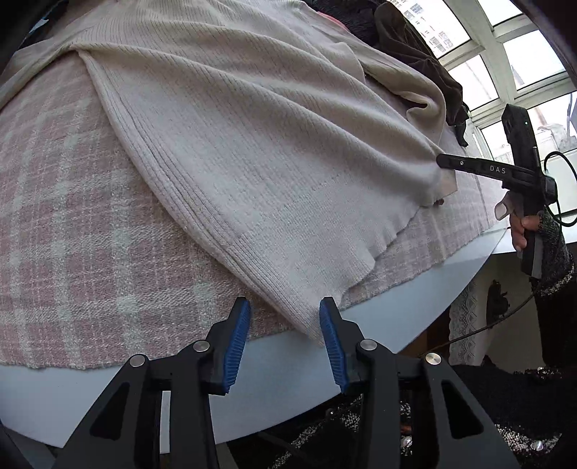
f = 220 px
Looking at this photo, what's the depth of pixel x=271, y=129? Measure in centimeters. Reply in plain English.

It's roughly 13.6 centimetres from the lens.

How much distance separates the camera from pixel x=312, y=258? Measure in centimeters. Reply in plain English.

About 14.1 centimetres from the camera.

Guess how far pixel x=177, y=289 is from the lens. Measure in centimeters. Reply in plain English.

Roughly 10.4 centimetres.

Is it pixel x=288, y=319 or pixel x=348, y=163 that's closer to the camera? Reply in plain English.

That would be pixel x=288, y=319.

